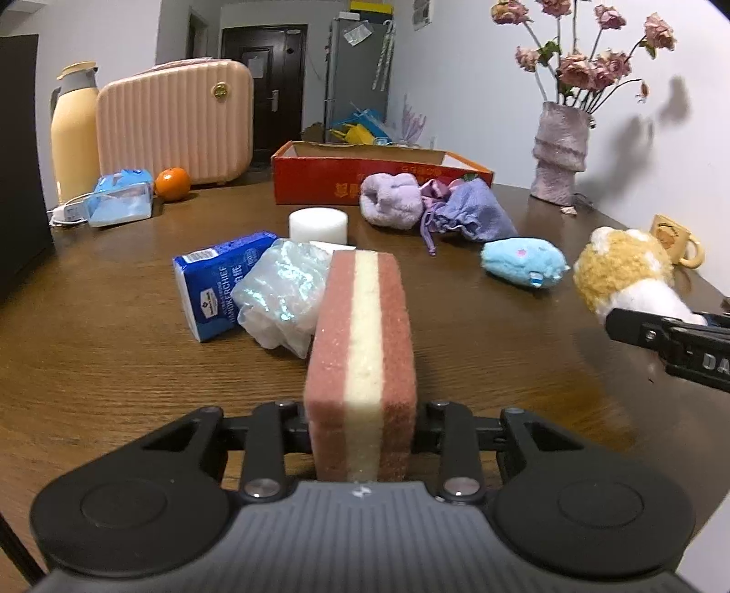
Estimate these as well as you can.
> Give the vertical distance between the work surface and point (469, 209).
Its height is 1.6 inches.
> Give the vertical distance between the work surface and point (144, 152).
Its height is 3.2 inches.
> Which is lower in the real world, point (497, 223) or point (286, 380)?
It's point (286, 380).
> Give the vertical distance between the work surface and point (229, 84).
It's 7.3 inches up.
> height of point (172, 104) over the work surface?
Its height is 6.4 inches.
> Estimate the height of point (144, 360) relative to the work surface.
It's 0.0 inches up.
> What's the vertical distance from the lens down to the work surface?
The camera is at 5.6 inches.
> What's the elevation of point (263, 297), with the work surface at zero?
It's 1.9 inches up.
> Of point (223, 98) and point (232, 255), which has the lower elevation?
Point (232, 255) is lower.
